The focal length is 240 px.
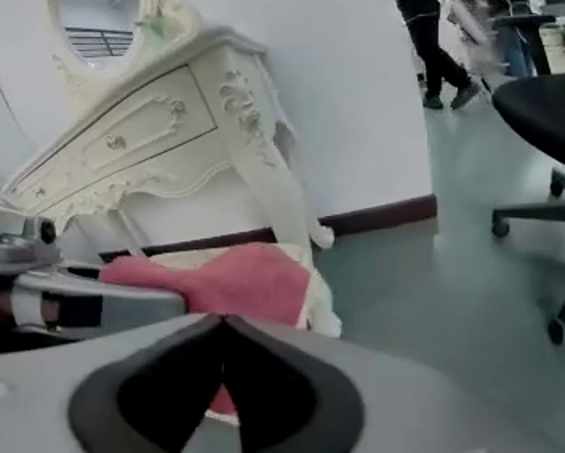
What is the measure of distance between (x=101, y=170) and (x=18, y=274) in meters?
0.490

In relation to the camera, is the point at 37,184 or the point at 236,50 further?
the point at 37,184

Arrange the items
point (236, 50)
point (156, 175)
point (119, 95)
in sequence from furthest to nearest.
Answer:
point (156, 175) > point (236, 50) > point (119, 95)

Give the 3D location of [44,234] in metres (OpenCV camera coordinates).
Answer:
(-0.173, 0.012, 0.124)

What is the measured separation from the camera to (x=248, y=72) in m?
0.480

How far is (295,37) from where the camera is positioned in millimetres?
618

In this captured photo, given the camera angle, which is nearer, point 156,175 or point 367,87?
point 156,175

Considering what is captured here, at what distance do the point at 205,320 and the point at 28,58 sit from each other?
158.2 centimetres

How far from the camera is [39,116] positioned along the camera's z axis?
793 mm

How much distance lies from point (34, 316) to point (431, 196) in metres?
1.070

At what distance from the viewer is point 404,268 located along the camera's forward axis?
798mm

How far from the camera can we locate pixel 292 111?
2.495 feet

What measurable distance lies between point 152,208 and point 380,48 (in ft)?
3.801

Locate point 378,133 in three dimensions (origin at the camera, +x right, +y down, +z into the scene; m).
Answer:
(0.335, -0.302, 0.780)

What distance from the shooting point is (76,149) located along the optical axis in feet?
1.403

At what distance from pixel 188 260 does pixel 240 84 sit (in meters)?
0.324

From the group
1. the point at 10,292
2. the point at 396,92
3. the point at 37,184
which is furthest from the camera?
the point at 396,92

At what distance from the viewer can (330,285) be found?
2.751 ft

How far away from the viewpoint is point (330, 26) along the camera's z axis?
1.943 ft

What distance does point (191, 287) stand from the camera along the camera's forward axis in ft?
0.514

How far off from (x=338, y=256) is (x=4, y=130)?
6.381ft

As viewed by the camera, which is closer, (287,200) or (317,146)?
(287,200)

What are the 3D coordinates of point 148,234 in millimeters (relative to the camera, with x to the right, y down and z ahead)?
(-731, 60, 1191)
